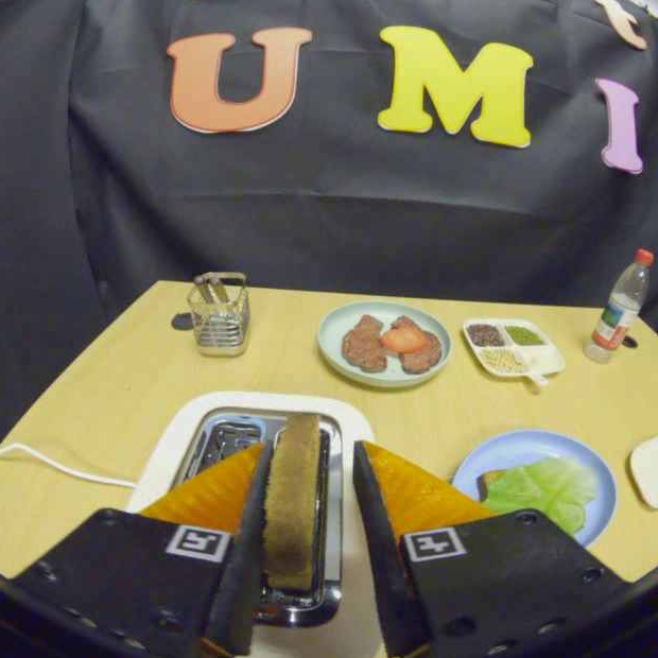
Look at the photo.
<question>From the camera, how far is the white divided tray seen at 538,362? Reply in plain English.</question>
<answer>I'd estimate 17.9 inches.</answer>
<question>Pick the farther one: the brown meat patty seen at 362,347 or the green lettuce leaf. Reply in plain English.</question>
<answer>My answer is the brown meat patty.</answer>
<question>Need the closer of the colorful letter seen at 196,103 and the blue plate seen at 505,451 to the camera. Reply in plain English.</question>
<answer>Looks like the blue plate.</answer>
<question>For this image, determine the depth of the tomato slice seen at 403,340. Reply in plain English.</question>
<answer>It's roughly 19.5 inches from the lens.</answer>
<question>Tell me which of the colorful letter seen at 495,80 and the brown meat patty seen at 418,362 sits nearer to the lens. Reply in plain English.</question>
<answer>The brown meat patty.</answer>
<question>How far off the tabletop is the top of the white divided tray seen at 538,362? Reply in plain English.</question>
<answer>Its top is 0.8 inches up.</answer>
